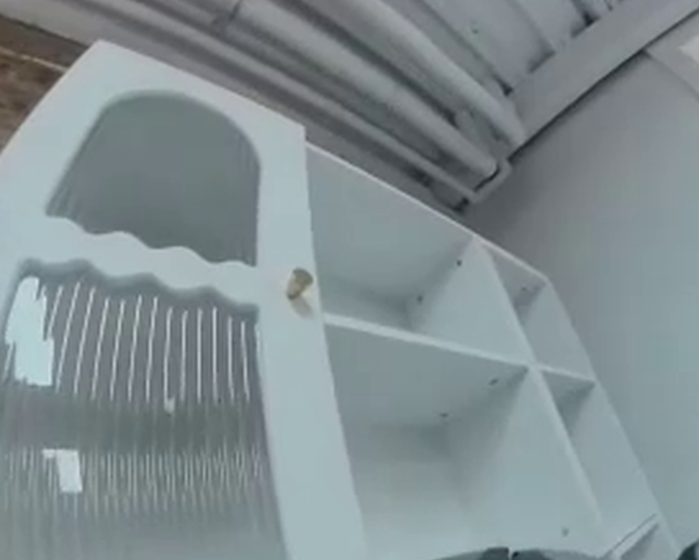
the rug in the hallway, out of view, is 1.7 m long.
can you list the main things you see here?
a cabinet with a ribbed door, open shelves, a knob, ceiling pipes and a wall
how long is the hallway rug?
1.7 m
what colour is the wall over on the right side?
the wall on the right is grey.
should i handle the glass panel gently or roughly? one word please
gently
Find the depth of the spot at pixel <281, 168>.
498 mm.
